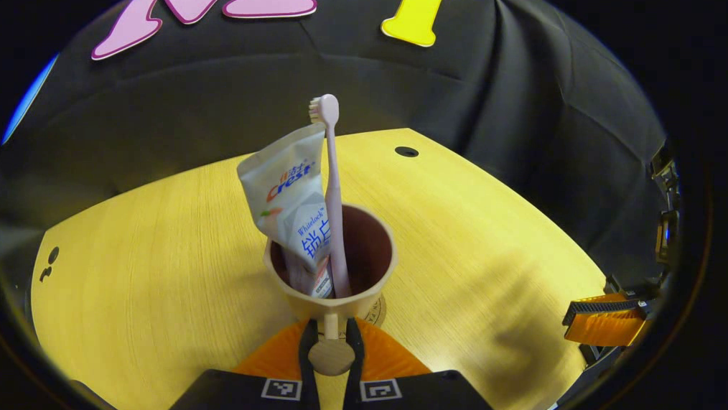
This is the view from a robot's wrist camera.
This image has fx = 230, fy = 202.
Quick check: how far is the spot at pixel (232, 302) from the spot at pixel (249, 367)? Report lengths in cm.
Around 14.8 centimetres
what is distance of the spot at pixel (491, 151) to the camera
Report lengths in cm.
Around 64.0 centimetres
Between the spot at pixel (469, 235) and the spot at pixel (249, 367), which is further from where the shot was taken?
The spot at pixel (469, 235)
Give the 3D distance separating the spot at pixel (185, 269) and the spot at pixel (469, 235). Report lengths in cm.
Around 37.1 centimetres
